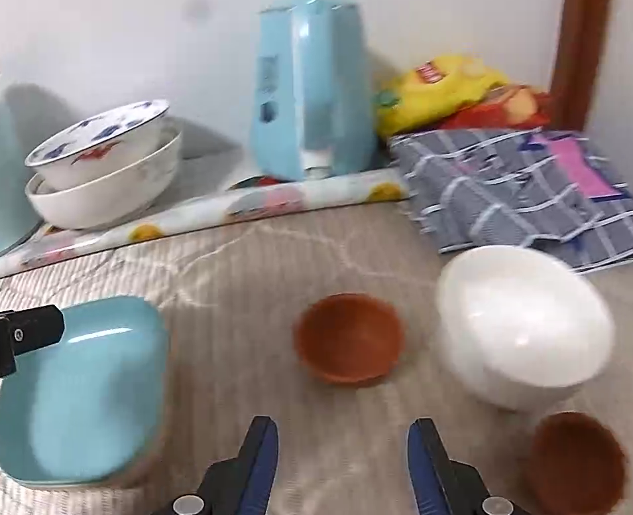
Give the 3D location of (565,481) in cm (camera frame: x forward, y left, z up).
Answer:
(18.5, -15.1, -13.0)

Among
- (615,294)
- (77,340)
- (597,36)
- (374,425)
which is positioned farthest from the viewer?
(597,36)

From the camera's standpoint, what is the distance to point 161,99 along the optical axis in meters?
0.503

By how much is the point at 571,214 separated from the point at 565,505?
294 mm

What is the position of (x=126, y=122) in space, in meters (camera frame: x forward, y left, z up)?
(0.486, 0.253, 0.188)

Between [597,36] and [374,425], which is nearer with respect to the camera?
[374,425]

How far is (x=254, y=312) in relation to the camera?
1.052 ft

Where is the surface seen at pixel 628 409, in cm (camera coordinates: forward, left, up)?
(22.7, -23.7, -10.6)

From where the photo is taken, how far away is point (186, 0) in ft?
1.408

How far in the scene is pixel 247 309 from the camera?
0.324 meters

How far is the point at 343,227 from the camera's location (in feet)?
1.308

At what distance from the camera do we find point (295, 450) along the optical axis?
0.755 feet

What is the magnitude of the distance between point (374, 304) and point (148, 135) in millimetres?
297

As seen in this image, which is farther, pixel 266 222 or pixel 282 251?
pixel 266 222

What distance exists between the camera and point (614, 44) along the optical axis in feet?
1.460

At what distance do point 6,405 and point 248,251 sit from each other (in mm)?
251

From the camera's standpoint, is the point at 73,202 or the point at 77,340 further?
the point at 73,202

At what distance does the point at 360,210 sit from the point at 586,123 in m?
0.472

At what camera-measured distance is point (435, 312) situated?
312 millimetres

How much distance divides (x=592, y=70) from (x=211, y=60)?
57.5 cm

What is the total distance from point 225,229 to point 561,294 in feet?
1.023

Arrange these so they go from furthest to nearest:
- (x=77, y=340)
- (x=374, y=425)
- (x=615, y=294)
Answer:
1. (x=615, y=294)
2. (x=77, y=340)
3. (x=374, y=425)

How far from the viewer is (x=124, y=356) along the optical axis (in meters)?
0.275
